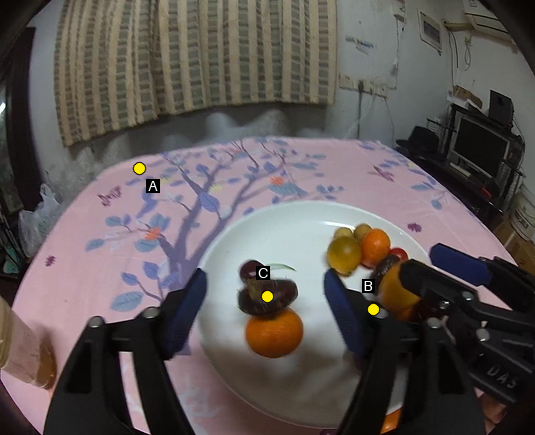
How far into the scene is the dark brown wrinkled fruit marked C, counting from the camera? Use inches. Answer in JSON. {"result_in": 5.2}
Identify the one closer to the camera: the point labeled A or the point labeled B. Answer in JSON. {"result": "point labeled B"}
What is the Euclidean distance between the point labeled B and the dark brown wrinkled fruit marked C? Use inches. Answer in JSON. {"result_in": 2.9}
